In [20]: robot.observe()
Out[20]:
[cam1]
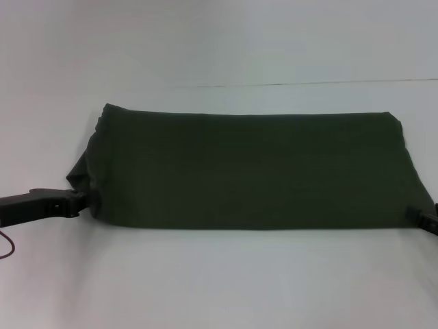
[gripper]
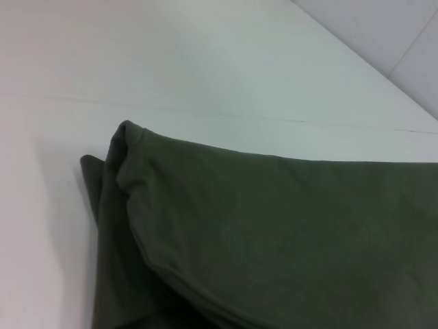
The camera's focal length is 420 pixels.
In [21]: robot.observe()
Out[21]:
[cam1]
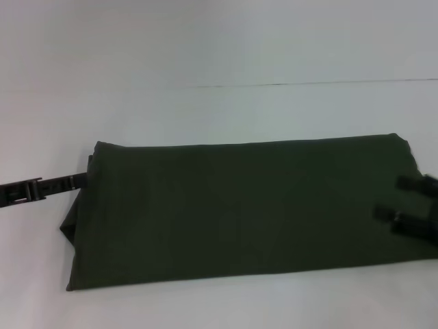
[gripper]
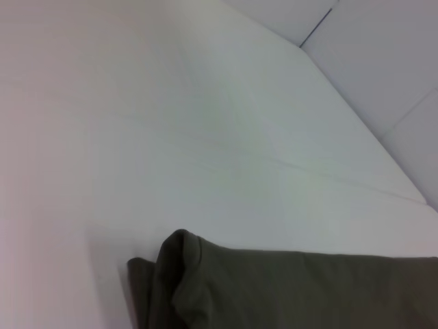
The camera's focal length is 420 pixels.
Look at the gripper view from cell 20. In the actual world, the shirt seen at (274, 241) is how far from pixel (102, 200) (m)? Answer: I get 0.134 metres.
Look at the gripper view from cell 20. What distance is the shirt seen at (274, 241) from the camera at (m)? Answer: About 0.325 metres from the camera.
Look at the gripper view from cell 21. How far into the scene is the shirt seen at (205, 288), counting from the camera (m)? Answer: That's 0.261 metres.
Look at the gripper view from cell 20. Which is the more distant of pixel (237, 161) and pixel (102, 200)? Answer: Pixel (237, 161) is the farther one.
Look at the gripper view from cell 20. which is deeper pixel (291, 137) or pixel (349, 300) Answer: Pixel (291, 137) sits farther back.
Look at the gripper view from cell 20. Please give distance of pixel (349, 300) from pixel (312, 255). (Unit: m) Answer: approx 0.041 metres
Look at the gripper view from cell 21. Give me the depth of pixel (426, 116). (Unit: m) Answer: The camera is 0.941 metres from pixel (426, 116).
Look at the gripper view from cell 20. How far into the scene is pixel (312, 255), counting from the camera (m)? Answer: It's 0.331 metres away.
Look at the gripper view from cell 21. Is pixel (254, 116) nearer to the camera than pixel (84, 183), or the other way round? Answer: Pixel (84, 183).
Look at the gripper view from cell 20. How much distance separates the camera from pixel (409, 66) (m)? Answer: Roughly 0.912 metres from the viewpoint.
